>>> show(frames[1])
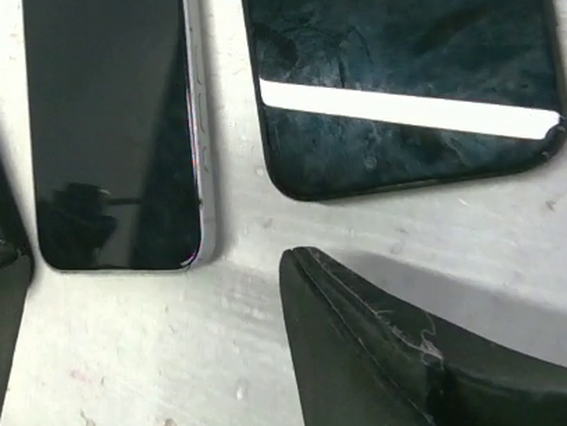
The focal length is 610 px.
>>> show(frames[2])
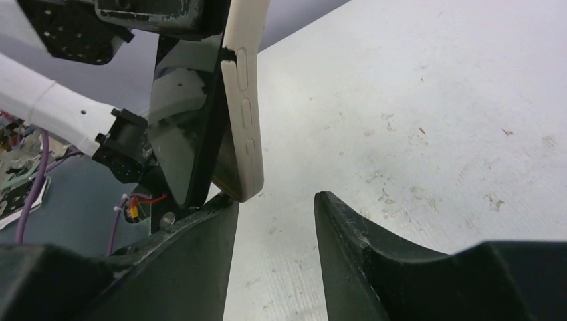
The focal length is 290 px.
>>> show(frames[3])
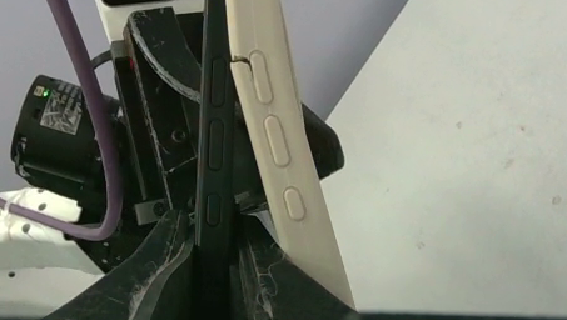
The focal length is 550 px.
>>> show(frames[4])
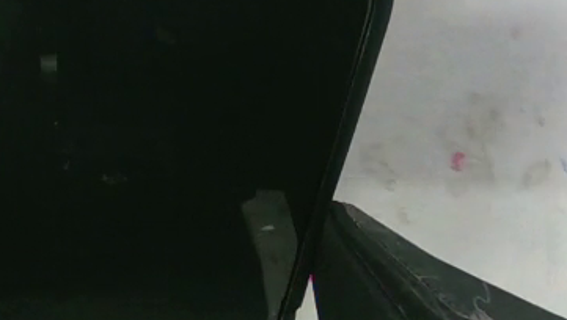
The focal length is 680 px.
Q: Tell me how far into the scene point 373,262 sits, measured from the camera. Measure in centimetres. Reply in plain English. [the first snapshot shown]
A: 16.8 cm from the camera.
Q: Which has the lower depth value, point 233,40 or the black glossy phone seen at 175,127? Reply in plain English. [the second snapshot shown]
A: The nearer one is point 233,40.
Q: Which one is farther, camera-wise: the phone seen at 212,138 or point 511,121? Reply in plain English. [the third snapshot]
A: The more distant is point 511,121.
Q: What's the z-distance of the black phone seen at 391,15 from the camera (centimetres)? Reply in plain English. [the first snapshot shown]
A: Approximately 15.2 cm.
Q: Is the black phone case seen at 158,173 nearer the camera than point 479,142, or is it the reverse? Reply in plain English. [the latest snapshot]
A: The black phone case seen at 158,173, it seems.
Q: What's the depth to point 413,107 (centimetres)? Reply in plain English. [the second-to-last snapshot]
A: Estimated at 60.7 cm.
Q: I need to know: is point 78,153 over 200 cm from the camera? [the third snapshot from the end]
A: No.
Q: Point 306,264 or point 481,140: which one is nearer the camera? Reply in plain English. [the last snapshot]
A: Point 306,264 is nearer the lens.
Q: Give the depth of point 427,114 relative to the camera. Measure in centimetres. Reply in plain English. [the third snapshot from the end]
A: Roughly 39.5 cm.
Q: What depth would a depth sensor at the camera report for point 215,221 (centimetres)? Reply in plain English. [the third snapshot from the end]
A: Close to 10.3 cm.
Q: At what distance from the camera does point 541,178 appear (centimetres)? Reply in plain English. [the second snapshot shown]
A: Approximately 29.7 cm.
